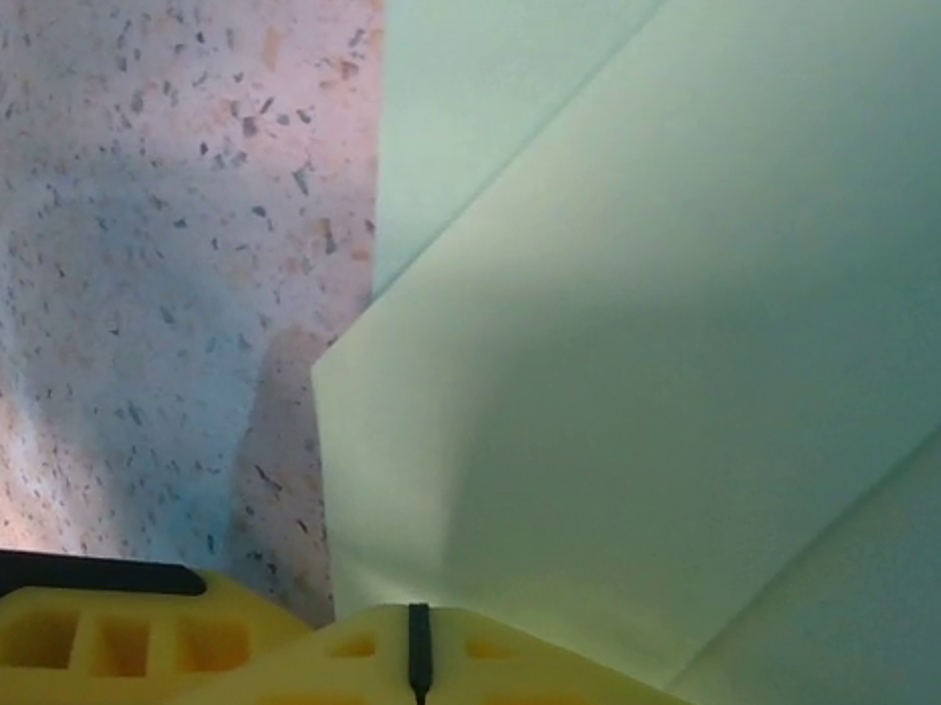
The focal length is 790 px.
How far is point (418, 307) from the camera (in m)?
0.10
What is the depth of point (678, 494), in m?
0.08
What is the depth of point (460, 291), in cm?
9.2
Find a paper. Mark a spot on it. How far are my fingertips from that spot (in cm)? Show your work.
Where the fingertips would meet: at (423, 649), depth ≈ 9.3 cm
Paper: at (760, 258), depth ≈ 6.9 cm
Ahead = object depth - fingertip depth = 6.9 - 9.3 = -2.4 cm
Right of the fingertips ≈ 2.9 cm
Down from the fingertips ≈ -4.3 cm
Distance = sqrt(ahead^2 + right^2 + down^2) = sqrt((-2.4)^2 + 2.9^2 + (-4.3)^2) = 5.7 cm
